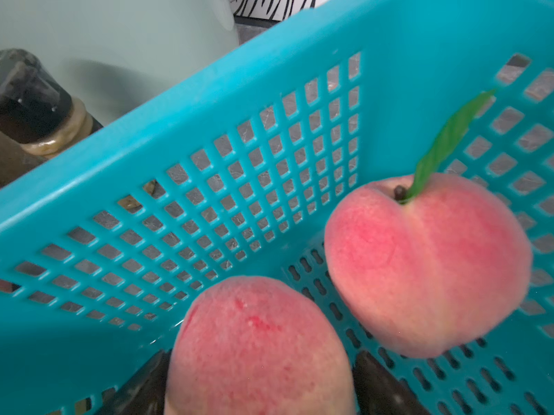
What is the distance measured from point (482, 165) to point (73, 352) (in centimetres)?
20.9

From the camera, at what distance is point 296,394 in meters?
0.07

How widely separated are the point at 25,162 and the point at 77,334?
5.13 inches

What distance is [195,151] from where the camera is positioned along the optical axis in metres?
0.09

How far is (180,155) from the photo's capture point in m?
0.09

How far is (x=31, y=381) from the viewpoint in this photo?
9.1 cm

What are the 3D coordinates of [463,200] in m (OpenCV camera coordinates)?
(0.066, -0.002, 0.087)

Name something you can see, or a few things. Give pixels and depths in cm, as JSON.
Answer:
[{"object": "teal basket", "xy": [151, 143], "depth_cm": 7.7}, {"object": "pink peach", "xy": [257, 345], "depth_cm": 7.2}]

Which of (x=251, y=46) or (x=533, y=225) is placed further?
(x=533, y=225)

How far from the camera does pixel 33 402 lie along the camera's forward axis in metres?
0.09

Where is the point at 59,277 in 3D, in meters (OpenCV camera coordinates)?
(-0.092, 0.027, 0.091)

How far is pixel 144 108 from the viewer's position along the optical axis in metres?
0.08

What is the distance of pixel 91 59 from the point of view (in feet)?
0.50

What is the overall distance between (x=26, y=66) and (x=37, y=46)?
64 millimetres

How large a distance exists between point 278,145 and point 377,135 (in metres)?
0.06

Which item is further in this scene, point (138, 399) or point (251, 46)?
point (251, 46)

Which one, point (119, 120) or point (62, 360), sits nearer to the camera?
point (119, 120)

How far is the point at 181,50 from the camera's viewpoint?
167mm
